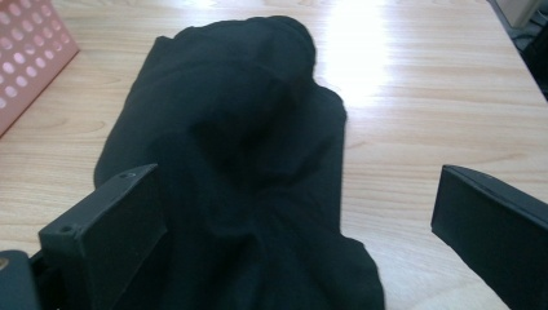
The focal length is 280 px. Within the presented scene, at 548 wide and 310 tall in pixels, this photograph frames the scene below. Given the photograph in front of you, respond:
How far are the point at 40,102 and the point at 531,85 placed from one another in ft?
1.541

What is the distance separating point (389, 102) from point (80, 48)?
1.189 ft

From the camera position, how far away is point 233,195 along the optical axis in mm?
158

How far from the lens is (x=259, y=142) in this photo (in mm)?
185

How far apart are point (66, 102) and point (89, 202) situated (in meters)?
0.281

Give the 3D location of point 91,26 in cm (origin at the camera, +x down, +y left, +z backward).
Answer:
(-17.4, 24.4, -37.4)

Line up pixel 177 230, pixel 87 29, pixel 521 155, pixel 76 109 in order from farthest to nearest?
pixel 87 29
pixel 76 109
pixel 521 155
pixel 177 230

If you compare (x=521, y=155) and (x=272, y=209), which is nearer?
(x=272, y=209)

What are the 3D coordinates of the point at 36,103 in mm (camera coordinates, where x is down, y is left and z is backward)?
(-53, 242, -286)

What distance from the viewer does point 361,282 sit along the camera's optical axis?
14.2 centimetres

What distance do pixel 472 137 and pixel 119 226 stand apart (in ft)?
0.814

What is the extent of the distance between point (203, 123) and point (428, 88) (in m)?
0.213

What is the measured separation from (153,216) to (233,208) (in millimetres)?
72

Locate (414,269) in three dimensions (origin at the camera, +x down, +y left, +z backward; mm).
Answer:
(68, -84, -166)

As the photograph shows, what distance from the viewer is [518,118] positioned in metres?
0.227

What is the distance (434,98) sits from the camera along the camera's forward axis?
0.807 ft

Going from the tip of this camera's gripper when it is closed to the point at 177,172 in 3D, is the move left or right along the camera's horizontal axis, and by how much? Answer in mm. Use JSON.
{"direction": "left", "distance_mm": 54}

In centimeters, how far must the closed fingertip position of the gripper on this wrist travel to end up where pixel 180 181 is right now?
5.7

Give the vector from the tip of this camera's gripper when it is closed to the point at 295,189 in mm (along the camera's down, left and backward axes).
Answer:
(15, -7, -85)

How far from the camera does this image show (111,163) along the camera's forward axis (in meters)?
0.131

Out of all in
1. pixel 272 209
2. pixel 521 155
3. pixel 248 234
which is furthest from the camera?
pixel 521 155

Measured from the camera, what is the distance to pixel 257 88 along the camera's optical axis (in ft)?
0.567

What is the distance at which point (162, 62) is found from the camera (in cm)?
20.3

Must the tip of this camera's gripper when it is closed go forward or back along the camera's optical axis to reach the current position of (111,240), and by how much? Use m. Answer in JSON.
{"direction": "back", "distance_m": 0.049}

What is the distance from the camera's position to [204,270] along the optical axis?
0.131 metres

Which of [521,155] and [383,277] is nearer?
[383,277]
